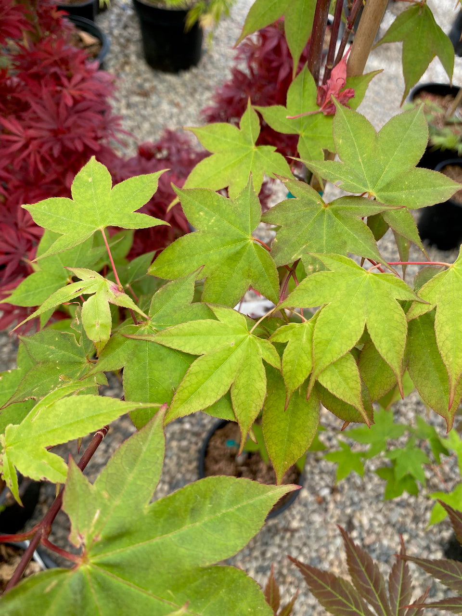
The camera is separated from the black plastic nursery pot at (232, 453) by 79.3 centimetres.
